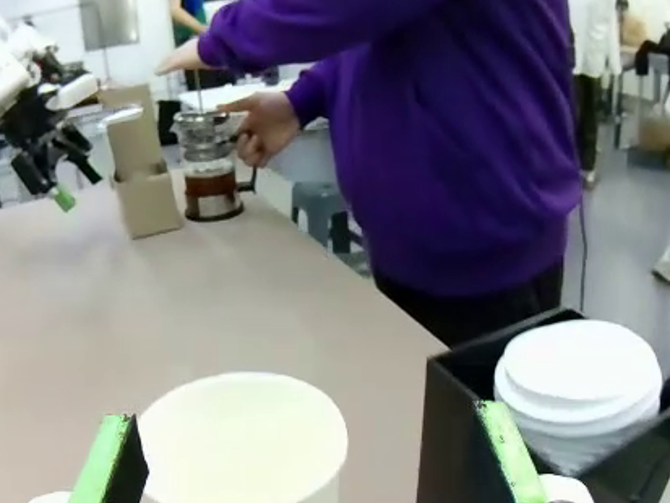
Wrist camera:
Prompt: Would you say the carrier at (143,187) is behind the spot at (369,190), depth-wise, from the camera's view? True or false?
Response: true

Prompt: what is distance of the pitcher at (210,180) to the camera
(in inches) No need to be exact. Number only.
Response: 36

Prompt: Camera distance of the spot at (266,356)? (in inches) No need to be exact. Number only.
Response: 22

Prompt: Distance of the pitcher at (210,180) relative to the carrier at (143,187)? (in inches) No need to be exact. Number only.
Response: 4

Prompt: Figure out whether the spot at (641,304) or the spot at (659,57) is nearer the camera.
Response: spot at (641,304)

